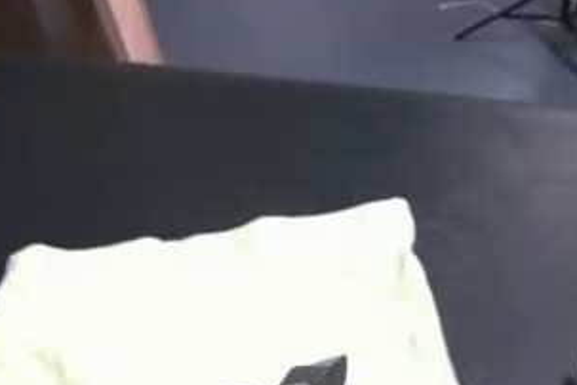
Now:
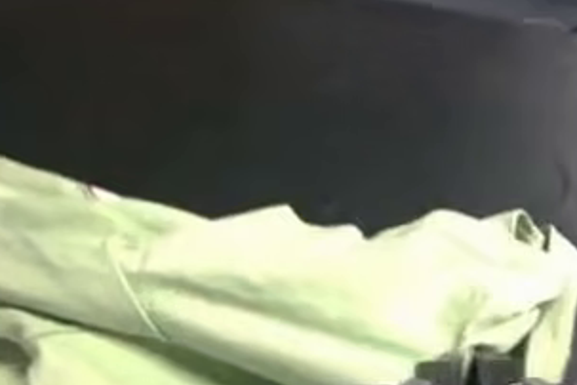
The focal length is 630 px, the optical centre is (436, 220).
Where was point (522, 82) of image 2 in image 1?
[438, 239]
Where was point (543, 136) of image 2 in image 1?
[486, 384]
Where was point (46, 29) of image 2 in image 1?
out of view
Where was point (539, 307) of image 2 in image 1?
out of view
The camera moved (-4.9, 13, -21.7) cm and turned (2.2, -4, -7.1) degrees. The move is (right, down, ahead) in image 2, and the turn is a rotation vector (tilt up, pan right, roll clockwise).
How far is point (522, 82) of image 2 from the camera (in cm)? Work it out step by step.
Same point in image 1: (438, 239)
Lens distortion: small
Corrected for the turn = (438, 239) rotated by (-2.2, 4, 7.1) degrees = (478, 266)
Shift in y = 266 − 82 = 184 px
Pixels from centre = 266 − 220 = 46 px
Depth = (focal length × move down − pixels from centre × move ahead) / shift = (630 × 13 − 46 × (-21.7)) / 184 = (8190 − (-998.2)) / 184 = 9188.2 / 184 = 49.9 cm
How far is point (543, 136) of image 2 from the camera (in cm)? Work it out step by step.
Same point in image 1: (486, 384)
Lens distortion: small
Corrected for the turn = (486, 384) rotated by (-2.2, 4, 7.1) degrees = (509, 419)
Shift in y = 419 − 136 = 283 px
Pixels from centre = 419 − 220 = 199 px
Depth = (focal length × move down − pixels from centre × move ahead) / shift = (630 × 13 − 199 × (-21.7)) / 283 = (8190 − (-4318.3)) / 283 = 12508.3 / 283 = 44.2 cm
